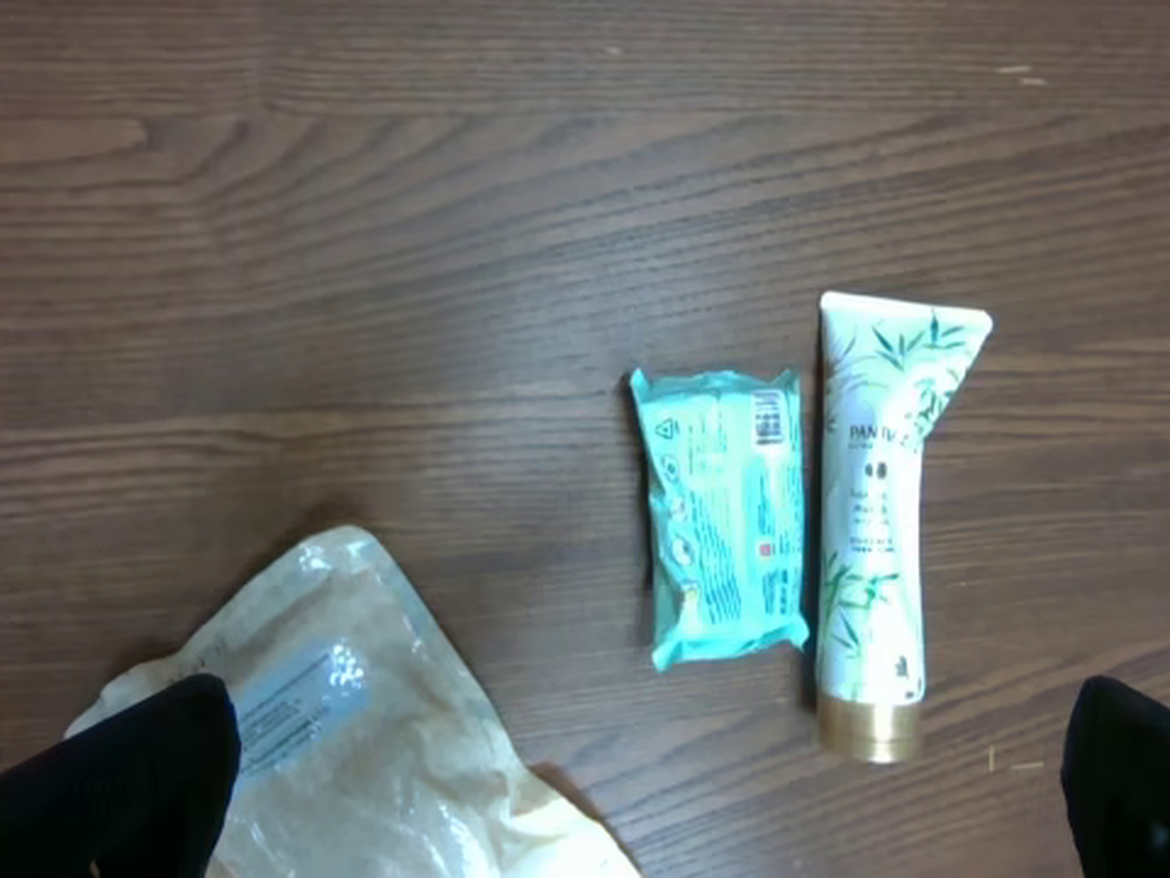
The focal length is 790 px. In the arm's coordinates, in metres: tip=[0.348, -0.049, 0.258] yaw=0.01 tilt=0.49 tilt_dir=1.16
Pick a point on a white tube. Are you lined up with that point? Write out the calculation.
White tube: pixel (878, 528)
Where the gripper would land: (510, 509)
Error right in the picture: about 0.157 m
Error up in the picture: about -0.007 m
Picture right, in the arm's axes = (cos(yaw), sin(yaw)) = (cos(0.01), sin(0.01)) = (1.000, 0.010)
Picture up, in the arm's axes = (-sin(yaw), cos(yaw)) = (-0.010, 1.000)
Move = error right * picture right + error up * picture up = 0.157 * (1.000, 0.010) + (-0.007) * (-0.010, 1.000) = (0.157, -0.005) m
Target = tip + move = (0.348, -0.049) + (0.157, -0.005) = (0.505, -0.054) m
Length of the move = sqrt(0.157^2 + (-0.005)^2) = 0.157 m
Lined up (within 0.02 m)? 0.157 >= 0.02, so no
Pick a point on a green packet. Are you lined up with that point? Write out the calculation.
Green packet: pixel (722, 510)
Where the gripper would land: (510, 509)
Error right in the picture: about 0.091 m
Error up in the picture: about 0.000 m
Picture right, in the arm's axes = (cos(yaw), sin(yaw)) = (cos(0.01), sin(0.01)) = (1.000, 0.010)
Picture up, in the arm's axes = (-sin(yaw), cos(yaw)) = (-0.010, 1.000)
Move = error right * picture right + error up * picture up = 0.091 * (1.000, 0.010) + 0.000 * (-0.010, 1.000) = (0.091, 0.001) m
Target = tip + move = (0.348, -0.049) + (0.091, 0.001) = (0.439, -0.048) m
Length of the move = sqrt(0.091^2 + 0.001^2) = 0.091 m
Lined up (within 0.02 m)? 0.091 >= 0.02, so no
